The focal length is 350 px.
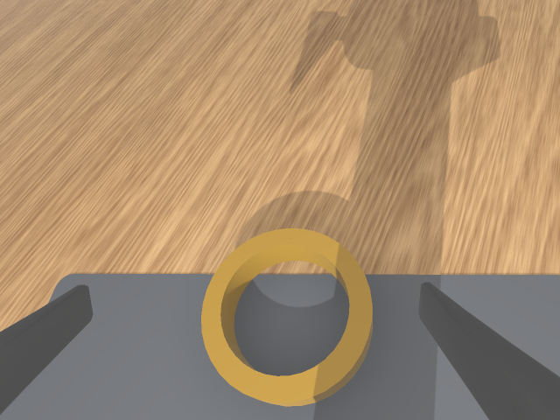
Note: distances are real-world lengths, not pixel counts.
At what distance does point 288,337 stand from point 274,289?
0.108 ft

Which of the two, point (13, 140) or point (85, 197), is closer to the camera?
point (85, 197)

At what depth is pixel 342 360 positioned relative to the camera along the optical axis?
17.9 cm

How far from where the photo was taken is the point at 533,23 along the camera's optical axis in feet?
1.030

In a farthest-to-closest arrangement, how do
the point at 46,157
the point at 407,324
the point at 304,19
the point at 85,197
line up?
1. the point at 304,19
2. the point at 46,157
3. the point at 85,197
4. the point at 407,324

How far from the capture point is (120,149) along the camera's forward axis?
353 millimetres

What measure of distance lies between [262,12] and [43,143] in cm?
29.9

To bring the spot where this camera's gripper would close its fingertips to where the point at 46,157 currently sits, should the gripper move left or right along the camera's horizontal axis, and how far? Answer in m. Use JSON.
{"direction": "left", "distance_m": 0.242}

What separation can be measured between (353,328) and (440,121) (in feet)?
0.609

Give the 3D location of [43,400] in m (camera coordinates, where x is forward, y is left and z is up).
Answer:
(0.230, 0.155, -0.125)

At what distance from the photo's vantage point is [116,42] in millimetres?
481

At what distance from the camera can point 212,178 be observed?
0.302 metres

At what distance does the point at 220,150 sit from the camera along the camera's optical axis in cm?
31.9

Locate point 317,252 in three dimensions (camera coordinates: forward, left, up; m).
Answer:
(0.216, -0.023, -0.026)

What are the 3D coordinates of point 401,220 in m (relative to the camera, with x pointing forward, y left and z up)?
(0.240, -0.083, -0.008)

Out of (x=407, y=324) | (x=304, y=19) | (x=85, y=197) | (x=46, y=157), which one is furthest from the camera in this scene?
(x=304, y=19)

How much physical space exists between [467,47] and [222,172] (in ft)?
0.814

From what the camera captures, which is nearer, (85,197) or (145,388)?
(145,388)

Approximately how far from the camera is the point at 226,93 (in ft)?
1.190

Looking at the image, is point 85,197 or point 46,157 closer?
point 85,197

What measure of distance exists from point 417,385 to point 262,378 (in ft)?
0.271

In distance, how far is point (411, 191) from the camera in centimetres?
25.1

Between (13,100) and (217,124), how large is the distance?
1.053ft

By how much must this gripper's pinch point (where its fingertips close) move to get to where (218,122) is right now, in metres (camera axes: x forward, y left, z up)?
(0.232, 0.052, 0.114)

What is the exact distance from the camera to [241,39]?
1.348 ft

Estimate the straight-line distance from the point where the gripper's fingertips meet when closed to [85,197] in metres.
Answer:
0.282

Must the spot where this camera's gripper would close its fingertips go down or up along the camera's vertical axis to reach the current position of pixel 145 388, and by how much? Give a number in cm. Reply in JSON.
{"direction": "down", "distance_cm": 8.4}
